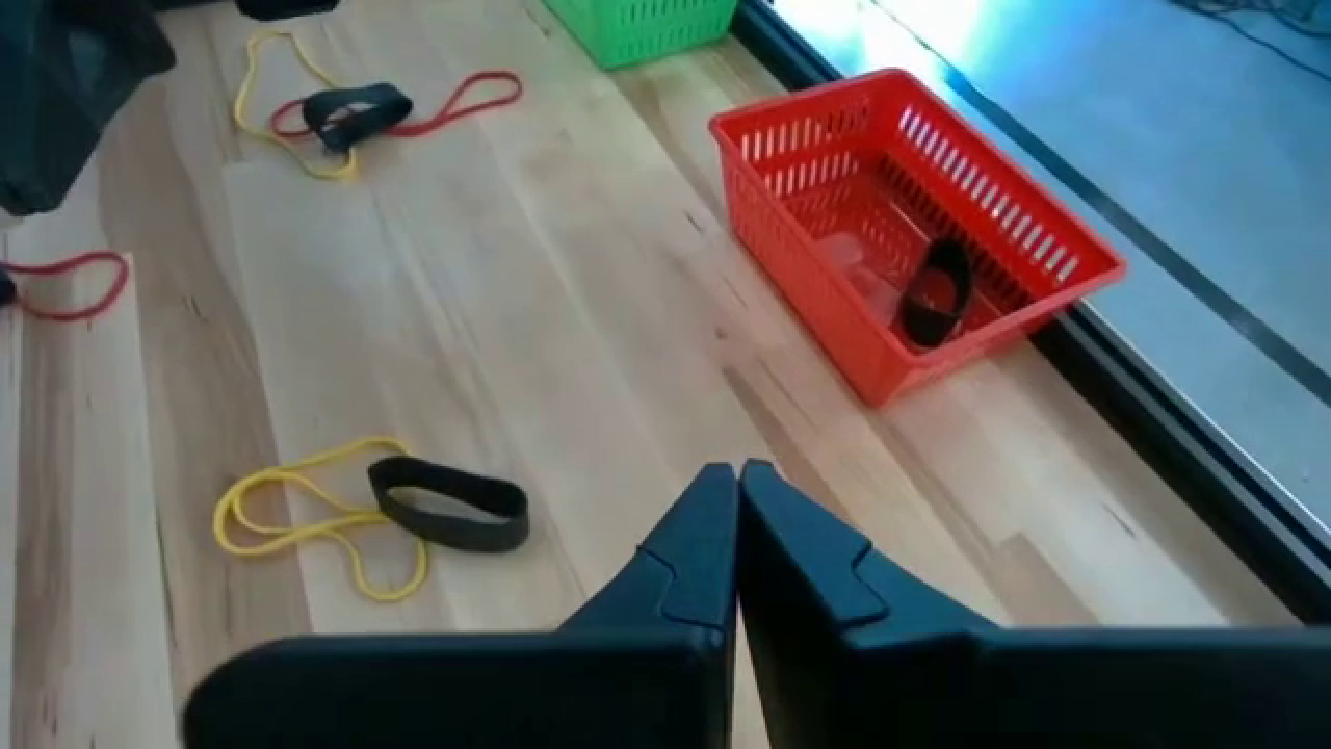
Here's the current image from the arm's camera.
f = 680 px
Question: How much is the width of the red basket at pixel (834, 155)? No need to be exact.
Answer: 12 cm

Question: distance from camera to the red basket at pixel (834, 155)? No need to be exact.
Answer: 35 cm

